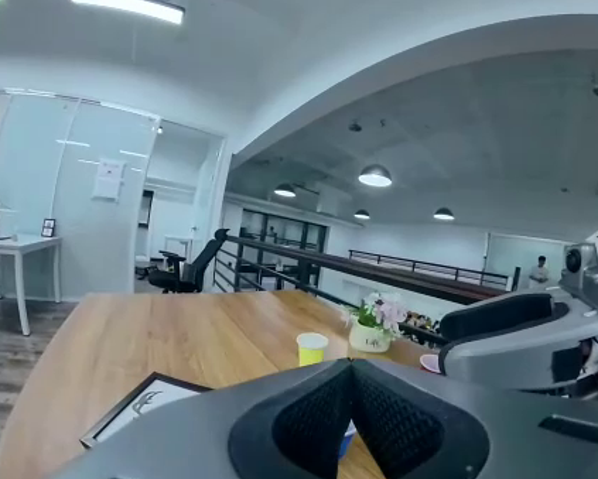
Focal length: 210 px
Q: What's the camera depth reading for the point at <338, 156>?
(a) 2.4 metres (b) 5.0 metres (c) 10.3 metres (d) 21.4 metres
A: (b) 5.0 metres
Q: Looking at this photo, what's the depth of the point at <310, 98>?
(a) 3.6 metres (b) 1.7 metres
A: (b) 1.7 metres
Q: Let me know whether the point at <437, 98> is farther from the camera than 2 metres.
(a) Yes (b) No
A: (a) Yes
